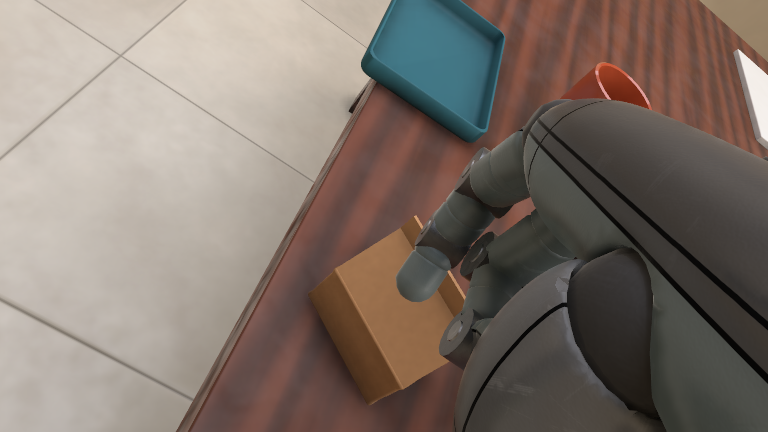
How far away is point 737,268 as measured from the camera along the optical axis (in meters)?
0.068

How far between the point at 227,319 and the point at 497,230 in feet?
2.537

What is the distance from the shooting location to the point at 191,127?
4.232 ft

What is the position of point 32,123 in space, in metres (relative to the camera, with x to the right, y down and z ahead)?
(-0.692, -0.182, 1.101)

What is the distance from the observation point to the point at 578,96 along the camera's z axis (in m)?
0.530

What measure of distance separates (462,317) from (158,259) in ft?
3.404

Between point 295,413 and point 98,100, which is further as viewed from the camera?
point 98,100

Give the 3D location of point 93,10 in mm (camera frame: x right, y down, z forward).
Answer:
(-679, -481, 1307)

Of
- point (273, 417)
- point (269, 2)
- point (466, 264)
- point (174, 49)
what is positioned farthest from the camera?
point (269, 2)

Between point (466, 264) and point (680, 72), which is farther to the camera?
point (680, 72)

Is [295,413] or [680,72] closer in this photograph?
[295,413]

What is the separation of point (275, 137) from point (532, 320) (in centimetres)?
136.7

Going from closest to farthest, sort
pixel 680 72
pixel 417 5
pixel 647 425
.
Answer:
pixel 647 425
pixel 417 5
pixel 680 72

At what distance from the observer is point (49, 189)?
1.056 meters

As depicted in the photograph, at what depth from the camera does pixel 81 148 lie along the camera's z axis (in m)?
1.128

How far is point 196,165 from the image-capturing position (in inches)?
49.12

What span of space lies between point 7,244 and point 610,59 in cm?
103.2

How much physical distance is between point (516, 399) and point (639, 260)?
0.029 meters

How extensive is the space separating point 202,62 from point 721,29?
1198 mm

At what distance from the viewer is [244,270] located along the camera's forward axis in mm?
1183

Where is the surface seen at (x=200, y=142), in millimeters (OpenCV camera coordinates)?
(-421, -169, 1283)

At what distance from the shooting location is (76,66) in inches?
47.73

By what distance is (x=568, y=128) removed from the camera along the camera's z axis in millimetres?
119
